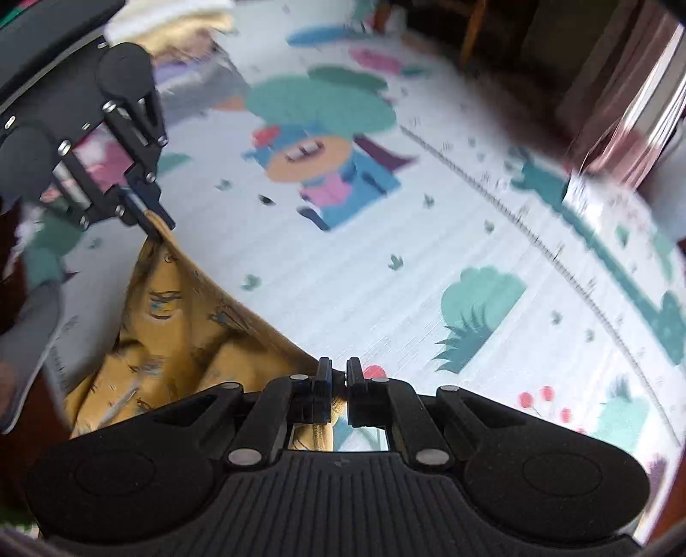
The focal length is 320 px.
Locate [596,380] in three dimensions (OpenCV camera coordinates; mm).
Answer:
(456, 161, 405)

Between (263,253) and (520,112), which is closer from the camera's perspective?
(263,253)

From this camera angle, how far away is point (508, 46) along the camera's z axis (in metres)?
0.821

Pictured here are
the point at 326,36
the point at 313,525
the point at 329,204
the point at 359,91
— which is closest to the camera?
the point at 313,525

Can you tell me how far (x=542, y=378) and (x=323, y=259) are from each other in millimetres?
380

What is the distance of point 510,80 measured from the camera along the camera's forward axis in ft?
2.834

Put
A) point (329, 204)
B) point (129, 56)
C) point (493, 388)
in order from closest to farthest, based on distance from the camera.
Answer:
point (129, 56) < point (493, 388) < point (329, 204)

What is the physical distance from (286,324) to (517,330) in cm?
34.4

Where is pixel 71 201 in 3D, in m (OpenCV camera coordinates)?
(-0.167, -0.055, 0.141)

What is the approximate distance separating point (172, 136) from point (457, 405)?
0.685m

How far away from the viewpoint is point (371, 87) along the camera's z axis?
0.691 meters

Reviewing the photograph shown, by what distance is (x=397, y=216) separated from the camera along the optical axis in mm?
497

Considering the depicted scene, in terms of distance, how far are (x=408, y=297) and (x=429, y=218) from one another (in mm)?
157

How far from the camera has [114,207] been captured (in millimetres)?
168

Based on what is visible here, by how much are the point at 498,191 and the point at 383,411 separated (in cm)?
61.3

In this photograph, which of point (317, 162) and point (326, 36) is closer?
point (317, 162)

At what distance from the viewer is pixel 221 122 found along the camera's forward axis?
0.567m

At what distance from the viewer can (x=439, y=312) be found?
0.429 m

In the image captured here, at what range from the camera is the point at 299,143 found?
1.811 feet

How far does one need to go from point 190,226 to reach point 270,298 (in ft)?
0.587

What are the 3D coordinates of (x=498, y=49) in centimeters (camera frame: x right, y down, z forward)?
(61.9, -92.5, 84.2)

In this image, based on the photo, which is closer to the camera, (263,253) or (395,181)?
(263,253)

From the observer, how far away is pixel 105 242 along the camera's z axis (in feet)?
1.356
